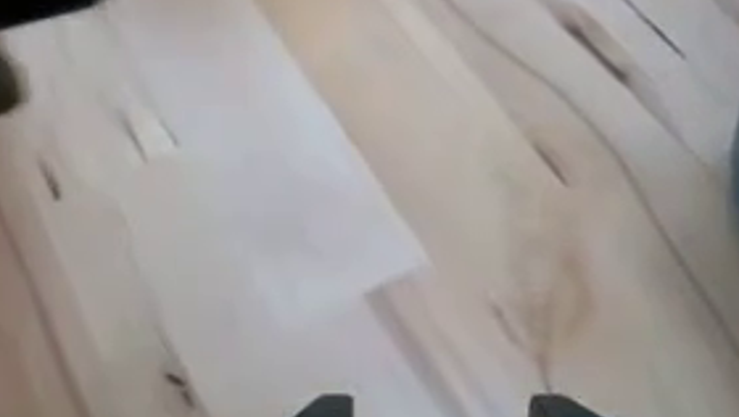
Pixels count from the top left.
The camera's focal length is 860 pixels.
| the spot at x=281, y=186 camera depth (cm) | 24.6 |
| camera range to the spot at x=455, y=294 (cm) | 22.7 |
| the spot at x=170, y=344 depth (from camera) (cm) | 22.1 |
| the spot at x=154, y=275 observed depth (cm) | 23.3 |
